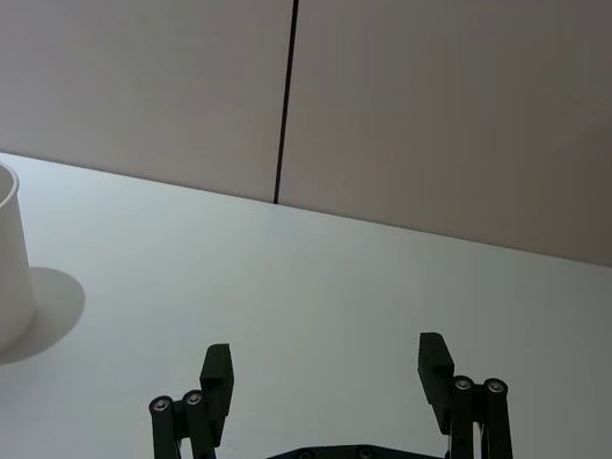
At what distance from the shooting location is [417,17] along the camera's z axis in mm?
340

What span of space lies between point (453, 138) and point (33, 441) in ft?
1.248

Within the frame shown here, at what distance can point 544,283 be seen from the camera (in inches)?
17.33

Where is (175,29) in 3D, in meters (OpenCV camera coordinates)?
(-0.110, -0.168, 0.380)

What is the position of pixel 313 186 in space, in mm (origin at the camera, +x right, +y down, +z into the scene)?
(8, -43, 452)

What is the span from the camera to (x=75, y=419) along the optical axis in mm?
298

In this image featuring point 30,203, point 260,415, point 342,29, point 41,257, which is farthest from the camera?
point 30,203

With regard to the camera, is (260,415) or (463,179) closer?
(260,415)

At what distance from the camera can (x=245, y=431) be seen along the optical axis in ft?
1.003

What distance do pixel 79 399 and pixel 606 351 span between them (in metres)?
0.423

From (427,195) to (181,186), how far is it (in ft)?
0.826

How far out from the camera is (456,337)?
38.4 cm

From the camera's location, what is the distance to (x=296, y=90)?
15.53 inches

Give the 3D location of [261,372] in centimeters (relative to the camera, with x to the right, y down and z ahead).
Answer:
(-3.3, 10.5, 33.8)

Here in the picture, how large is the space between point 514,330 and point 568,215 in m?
0.124

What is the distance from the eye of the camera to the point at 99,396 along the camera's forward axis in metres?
0.310

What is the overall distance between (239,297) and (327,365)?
3.69 inches

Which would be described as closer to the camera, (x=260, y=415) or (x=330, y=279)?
(x=260, y=415)

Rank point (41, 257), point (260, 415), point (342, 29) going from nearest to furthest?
point (260, 415) < point (342, 29) < point (41, 257)

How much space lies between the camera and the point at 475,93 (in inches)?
14.44

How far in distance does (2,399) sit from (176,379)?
0.109 m

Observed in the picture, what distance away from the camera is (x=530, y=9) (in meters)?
0.322
